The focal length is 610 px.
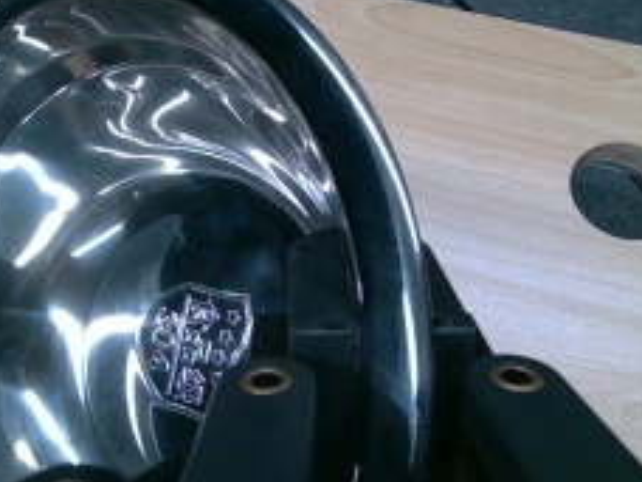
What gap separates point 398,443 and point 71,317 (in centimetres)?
12.4

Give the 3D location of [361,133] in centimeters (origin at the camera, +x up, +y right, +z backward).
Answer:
(1.4, 0.5, -8.0)

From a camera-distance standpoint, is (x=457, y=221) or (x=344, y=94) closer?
(x=344, y=94)

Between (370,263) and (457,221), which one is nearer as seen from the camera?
(370,263)

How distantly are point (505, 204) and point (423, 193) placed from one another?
0.038m

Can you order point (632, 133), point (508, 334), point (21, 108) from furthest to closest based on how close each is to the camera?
point (632, 133)
point (508, 334)
point (21, 108)

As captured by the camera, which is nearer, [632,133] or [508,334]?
[508,334]

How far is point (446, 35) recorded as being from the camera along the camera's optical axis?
0.324 m

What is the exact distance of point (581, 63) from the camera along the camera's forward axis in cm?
31.3

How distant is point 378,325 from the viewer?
0.077 metres

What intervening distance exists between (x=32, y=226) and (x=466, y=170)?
19.7cm

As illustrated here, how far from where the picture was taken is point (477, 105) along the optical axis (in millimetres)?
307

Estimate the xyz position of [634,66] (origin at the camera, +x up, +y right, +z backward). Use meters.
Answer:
(0.089, 0.159, -0.312)

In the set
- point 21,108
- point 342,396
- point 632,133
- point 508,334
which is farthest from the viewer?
point 632,133

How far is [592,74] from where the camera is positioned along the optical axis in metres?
0.311

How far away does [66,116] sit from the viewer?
0.530 feet

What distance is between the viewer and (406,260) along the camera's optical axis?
0.077 metres

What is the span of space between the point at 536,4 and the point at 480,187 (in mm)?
980

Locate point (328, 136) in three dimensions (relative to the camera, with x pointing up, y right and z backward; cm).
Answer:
(1.4, 0.1, -8.2)

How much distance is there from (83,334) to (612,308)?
0.215 m

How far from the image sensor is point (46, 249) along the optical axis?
0.169 m

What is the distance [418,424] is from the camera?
74 mm

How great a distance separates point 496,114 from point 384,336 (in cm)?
25.2
